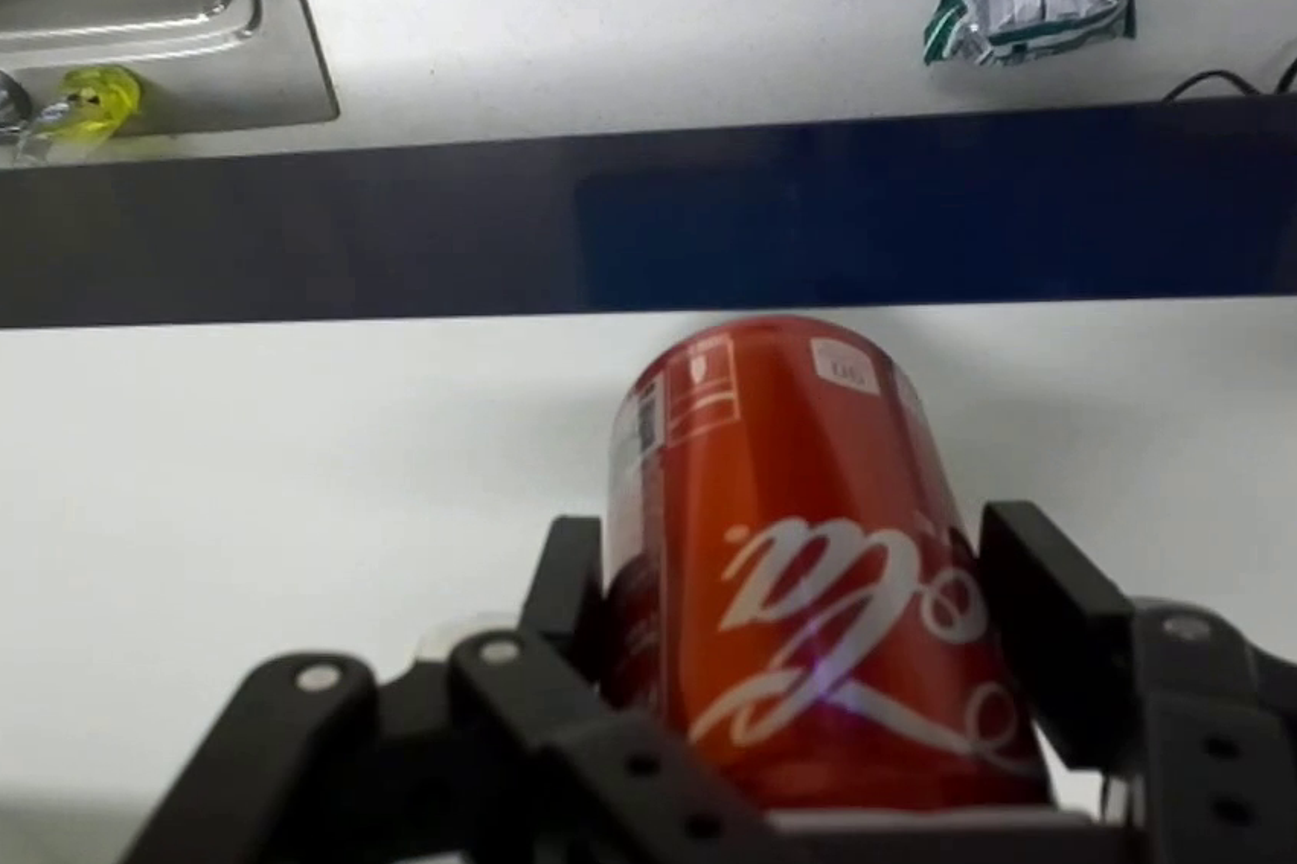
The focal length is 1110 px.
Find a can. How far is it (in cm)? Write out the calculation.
Position in the image: (788, 432)
Endpoints: (614, 654), (964, 537)
Apparent size = √((964 − 614)² + (654 − 537)²) = 369 px
Physical size ≈ 5.0 cm
Distance from the camera = focal length × physical size / apparent size = 1110 × 5.0 / 369 = 15.0 cm
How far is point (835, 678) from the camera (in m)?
0.127
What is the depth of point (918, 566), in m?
0.141
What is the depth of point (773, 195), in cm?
25.1
